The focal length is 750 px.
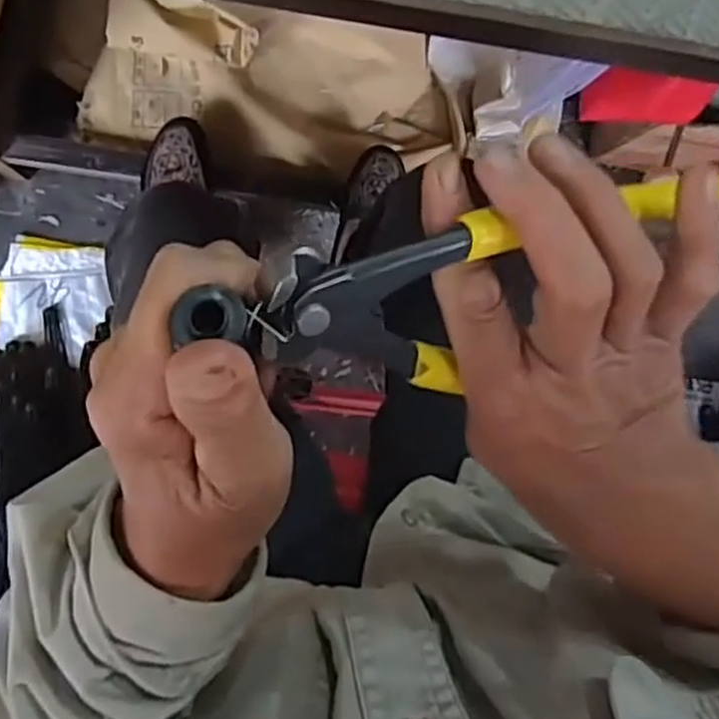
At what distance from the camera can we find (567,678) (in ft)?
0.93

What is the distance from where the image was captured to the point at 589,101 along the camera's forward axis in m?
0.82

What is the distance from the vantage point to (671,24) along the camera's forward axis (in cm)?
33.6

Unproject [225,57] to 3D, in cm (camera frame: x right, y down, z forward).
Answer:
(-17.8, -40.6, 92.2)

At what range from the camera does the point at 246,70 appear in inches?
38.15

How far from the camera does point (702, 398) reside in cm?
119.9

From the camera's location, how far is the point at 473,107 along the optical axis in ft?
3.47

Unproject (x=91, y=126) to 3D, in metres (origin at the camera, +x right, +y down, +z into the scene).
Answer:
(-0.373, -0.330, 0.975)

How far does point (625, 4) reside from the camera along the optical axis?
0.33 meters

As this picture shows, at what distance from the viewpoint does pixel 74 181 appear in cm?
105.9

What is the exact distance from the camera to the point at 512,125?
41.99 inches

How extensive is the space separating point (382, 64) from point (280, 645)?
861mm

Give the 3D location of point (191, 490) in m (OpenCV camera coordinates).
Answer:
(-0.045, 0.031, 0.211)
